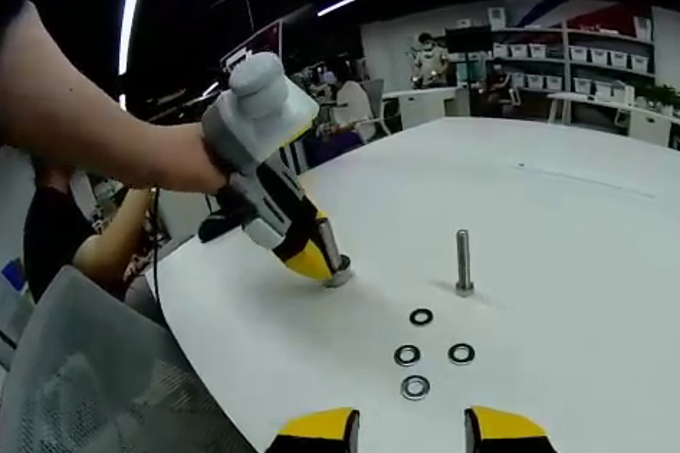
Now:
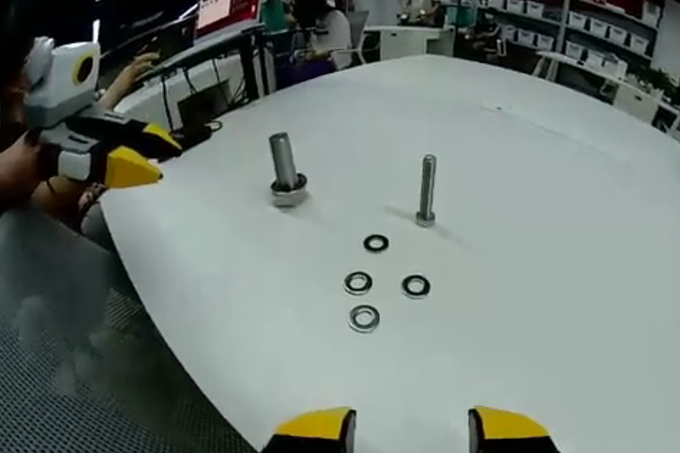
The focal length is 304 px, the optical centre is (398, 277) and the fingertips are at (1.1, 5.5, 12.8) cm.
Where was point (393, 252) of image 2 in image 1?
[437, 323]
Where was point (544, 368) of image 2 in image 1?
[586, 415]
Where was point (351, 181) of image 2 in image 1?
[392, 258]
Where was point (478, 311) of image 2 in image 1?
[521, 370]
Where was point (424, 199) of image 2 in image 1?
[462, 270]
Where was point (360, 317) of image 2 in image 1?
[411, 386]
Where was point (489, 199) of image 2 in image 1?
[523, 260]
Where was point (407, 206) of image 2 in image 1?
[447, 278]
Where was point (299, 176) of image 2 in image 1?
[342, 257]
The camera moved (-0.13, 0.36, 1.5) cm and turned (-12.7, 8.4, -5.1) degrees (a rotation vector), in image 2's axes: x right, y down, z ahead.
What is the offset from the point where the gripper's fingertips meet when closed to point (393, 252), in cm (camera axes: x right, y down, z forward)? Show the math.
In image 1: (437, 323)
Lens distortion: small
Without the rotation = (437, 323) rotated by (12.7, -8.4, 5.1) degrees = (391, 256)
Disparity in y = 256 - 252 = 4 px, too small to triangulate
Estimated depth ≈ 22.9 cm
Right of the camera = (x - centre x) × depth / focal length = (393 - 398) × 22.9 / 304 = -0.4 cm
Down from the camera = (y - centre y) × depth / focal length = (252 - 277) × 22.9 / 304 = -1.9 cm
Offset = (right, down, depth) - fingertips = (-0.4, -1.9, 22.9) - (1.1, 5.5, 12.8) = (-1.5, -7.4, 10.1) cm
Between the fingers? no
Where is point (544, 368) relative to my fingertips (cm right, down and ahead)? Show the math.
In image 1: (586, 415)
Lens distortion: too large to triangulate
Estimated depth ≈ 16.6 cm
Right of the camera ≈ 9.0 cm
Down from the camera ≈ 5.7 cm
Offset = (right, down, depth) - fingertips = (9.0, 5.7, 16.6) - (1.1, 5.5, 12.8) = (7.9, 0.2, 3.8) cm
Between the fingers? no
